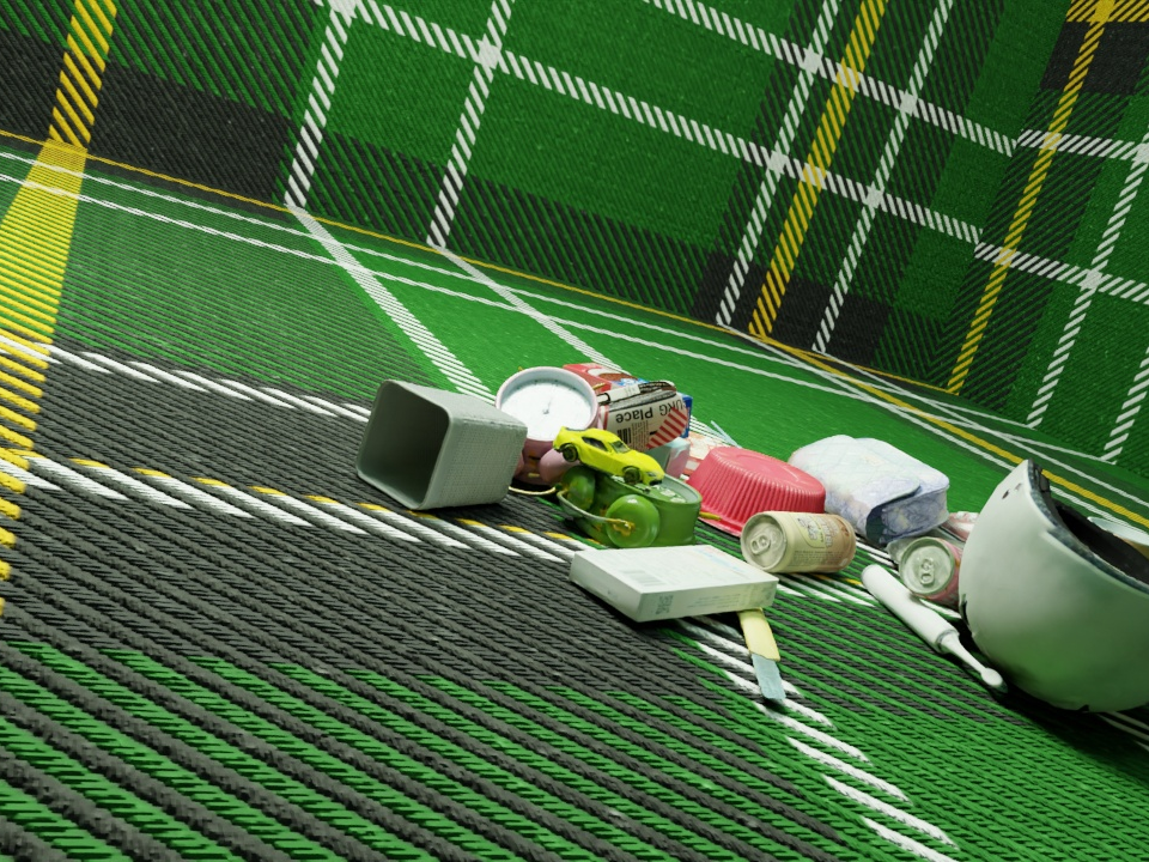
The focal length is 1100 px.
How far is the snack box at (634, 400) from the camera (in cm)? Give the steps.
Edge pixels: (563, 367), (691, 403)
Real size ≈ 17.3 cm
Size in the image = sqrt((691 - 563)^2 + (403 - 367)^2) = 133 px
Depth = focal length * real size / size in the image = 1100 * 17.3 / 133 = 143.1 cm
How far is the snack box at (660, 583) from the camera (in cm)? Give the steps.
Edge pixels: (581, 587), (777, 579)
Real size ≈ 15.7 cm
Size in the image = sqrt((777 - 581)^2 + (587 - 579)^2) = 196 px
Depth = focal length * real size / size in the image = 1100 * 15.7 / 196 = 88.1 cm
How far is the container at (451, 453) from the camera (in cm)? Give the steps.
Edge pixels: (363, 431), (513, 475)
Real size ≈ 13.5 cm
Size in the image = sqrt((513 - 363)^2 + (475 - 431)^2) = 156 px
Depth = focal length * real size / size in the image = 1100 * 13.5 / 156 = 95.2 cm
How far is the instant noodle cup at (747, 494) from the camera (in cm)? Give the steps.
Edge pixels: (690, 485), (823, 486)
Real size ≈ 14.6 cm
Size in the image = sqrt((823 - 690)^2 + (486 - 485)^2) = 133 px
Depth = focal length * real size / size in the image = 1100 * 14.6 / 133 = 120.8 cm
